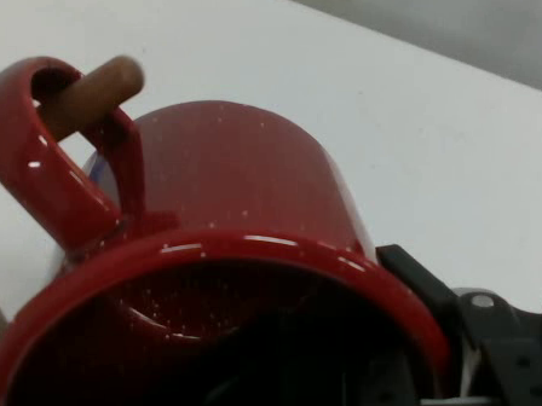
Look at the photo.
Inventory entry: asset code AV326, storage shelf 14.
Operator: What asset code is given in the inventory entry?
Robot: The asset code is AV326.
Operator: Any idea how far the spot at (367, 181) is from the red mug located at (234, 175) (inches)? A rough figure will do.
Robot: 15 inches.
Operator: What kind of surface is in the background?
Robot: A plain white surface
Operator: The spot at (376, 302) — depth (inches)? A rough figure will do.
Robot: 5 inches.
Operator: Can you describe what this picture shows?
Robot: A glossy red mug with light speckles is seen up close, with a brown wooden rod through its handle and black gripper parts at the lower right.
Operator: what is distance of the red mug located at (234, 175) to the camera
I need it in inches. A rough figure will do.
Robot: 6 inches.
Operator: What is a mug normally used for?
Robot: It is normally used for drinking beverages such as coffee or tea.
